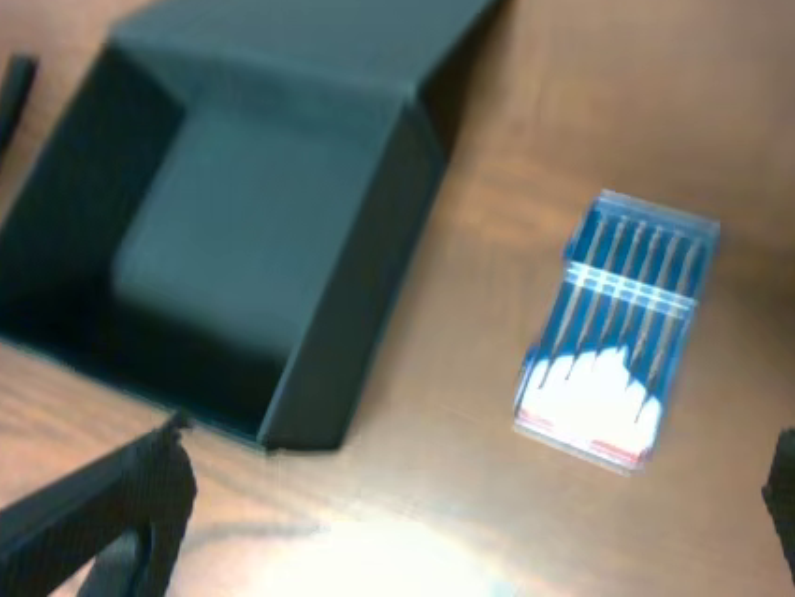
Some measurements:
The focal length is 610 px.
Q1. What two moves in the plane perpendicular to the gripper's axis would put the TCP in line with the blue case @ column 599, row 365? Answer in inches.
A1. It's 2.5 inches right and 4.5 inches down.

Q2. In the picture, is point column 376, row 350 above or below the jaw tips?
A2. Point column 376, row 350 appears above the jaw tips in the picture.

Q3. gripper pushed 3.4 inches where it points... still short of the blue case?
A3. yes

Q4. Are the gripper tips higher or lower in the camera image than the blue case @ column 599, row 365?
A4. In the camera image, the gripper tips appear lower than the blue case @ column 599, row 365.

